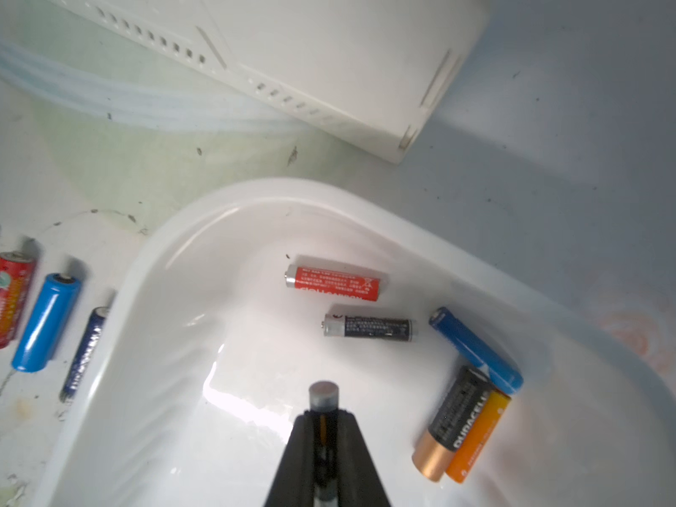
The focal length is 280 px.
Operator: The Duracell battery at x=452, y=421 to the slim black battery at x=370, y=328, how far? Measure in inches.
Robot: 2.1 inches
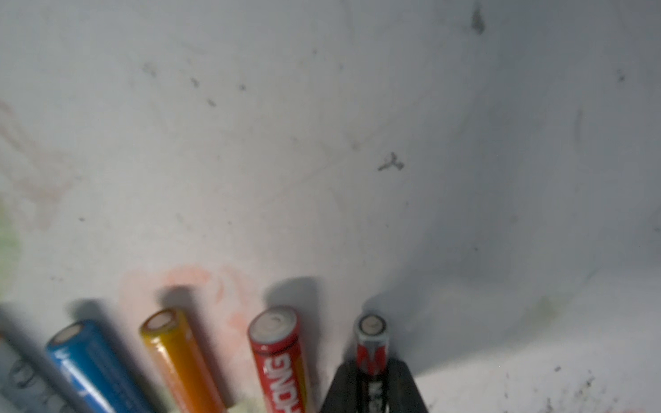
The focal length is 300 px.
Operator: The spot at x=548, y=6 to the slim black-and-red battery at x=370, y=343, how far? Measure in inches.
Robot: 3.3 inches
